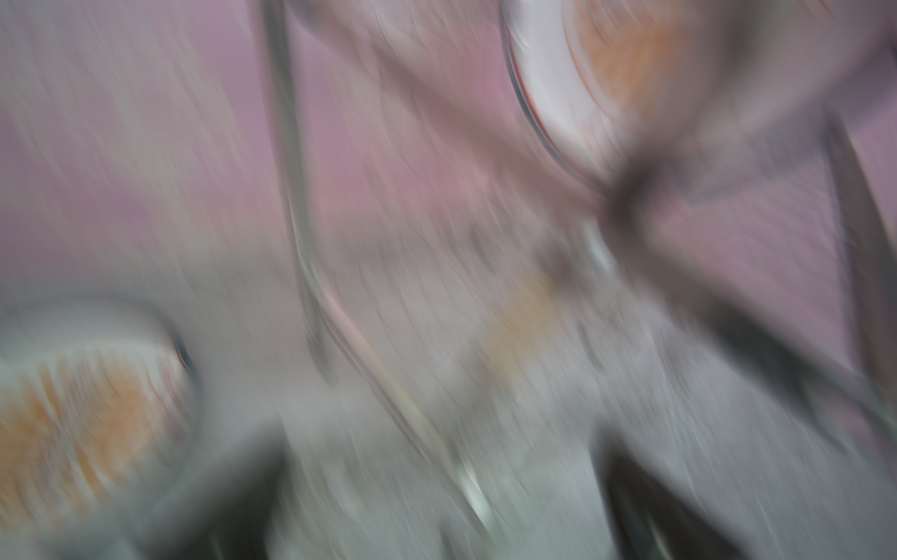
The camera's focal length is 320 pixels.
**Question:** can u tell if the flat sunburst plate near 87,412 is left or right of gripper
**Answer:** left

